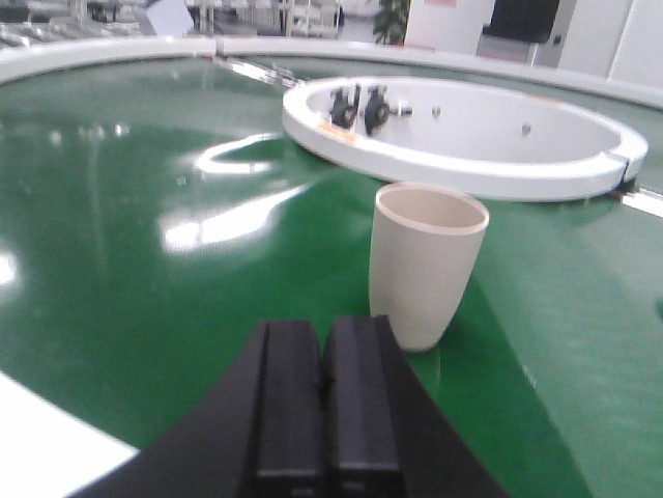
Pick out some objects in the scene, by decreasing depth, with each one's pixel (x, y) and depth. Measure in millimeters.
- small black object: [376, 111], 1084 mm
- small black object: [343, 113], 1014 mm
- white paper cup: [426, 241], 314 mm
- small black object: [281, 421], 88 mm

